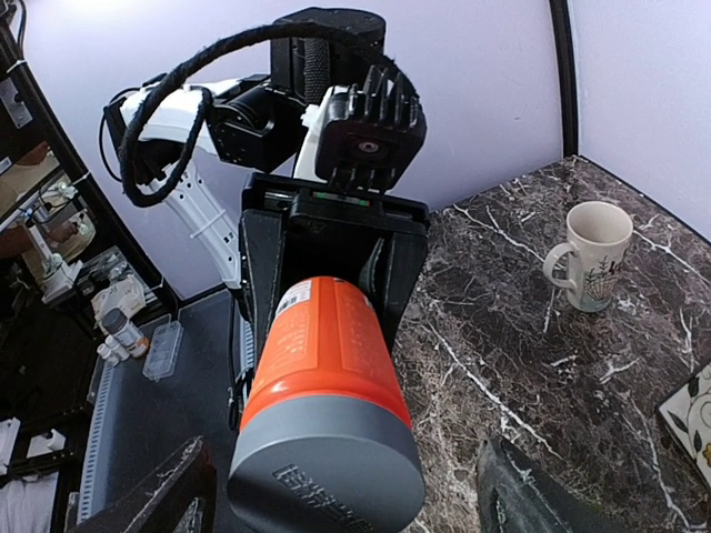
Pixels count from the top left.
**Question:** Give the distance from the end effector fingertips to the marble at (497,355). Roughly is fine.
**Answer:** Roughly 45cm

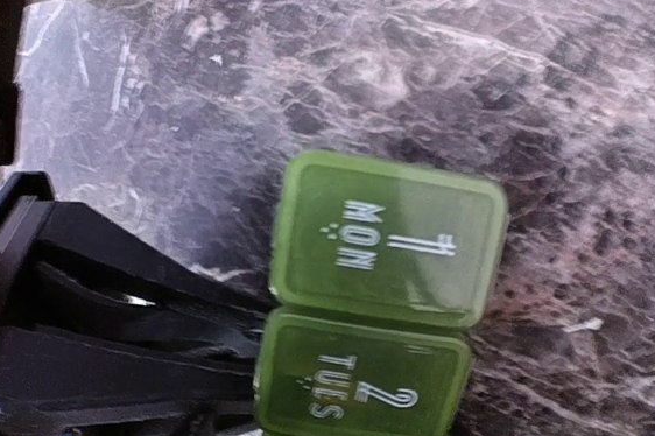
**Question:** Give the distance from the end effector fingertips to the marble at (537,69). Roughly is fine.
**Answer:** Roughly 10cm

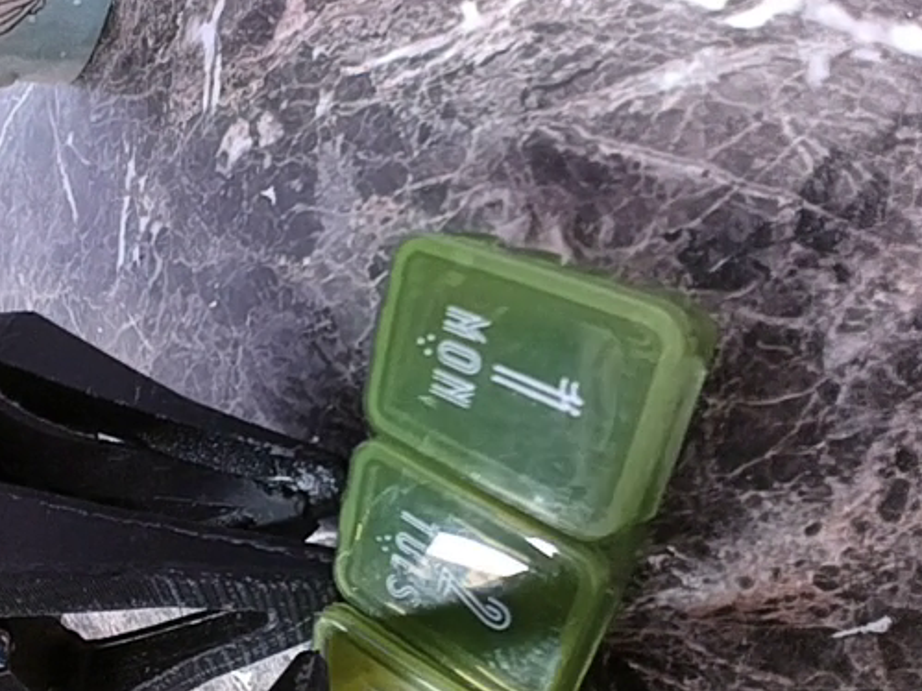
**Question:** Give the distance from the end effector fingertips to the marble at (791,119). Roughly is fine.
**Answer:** Roughly 10cm

